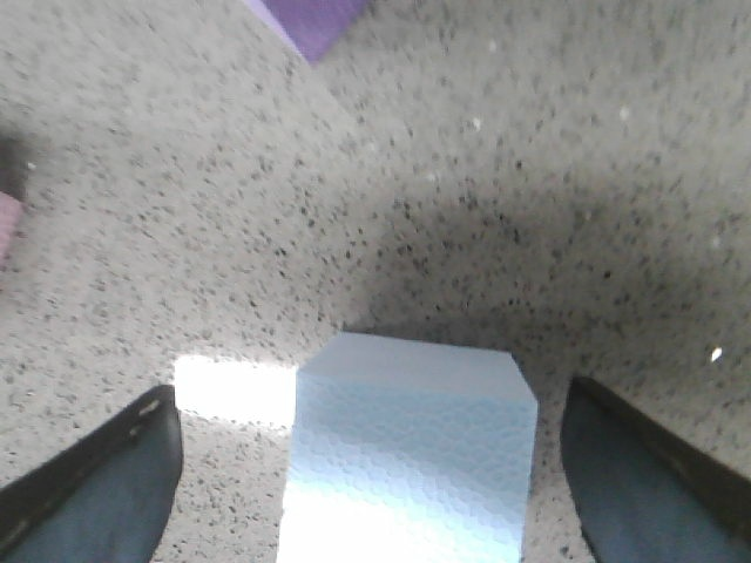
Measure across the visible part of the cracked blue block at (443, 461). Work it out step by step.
Real span ≈ 5.7 cm
Edge pixels: (291, 445), (530, 471)
Apparent span = √((530 - 291)² + (471 - 445)²) = 240 px
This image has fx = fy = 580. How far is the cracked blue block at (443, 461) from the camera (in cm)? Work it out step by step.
Depth = focal length · real span / apparent span = 580 · 5.7 / 240 = 13.8 cm
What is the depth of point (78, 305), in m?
0.213
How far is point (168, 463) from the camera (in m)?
0.108
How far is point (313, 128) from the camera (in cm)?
20.0
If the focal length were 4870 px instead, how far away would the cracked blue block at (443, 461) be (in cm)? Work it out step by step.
Depth = focal length · real span / apparent span = 4870 · 5.7 / 240 = 115.7 cm
